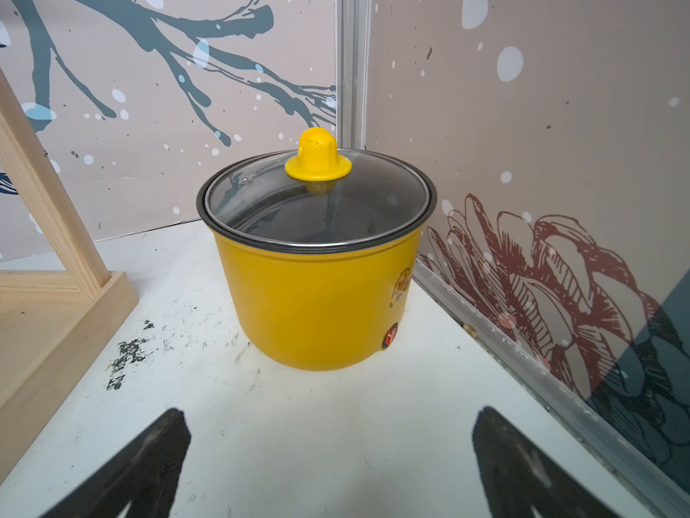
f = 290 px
- To get my fingers lined up with the yellow pot seen at (317, 291), which way and how far do I move sideways? Measure in cm.
- For the yellow pot seen at (317, 291): 1cm to the left.
- Along the approach axis only, how far from the fingertips to the yellow pot seen at (317, 291)? Measure in cm.
- Estimated 9cm.
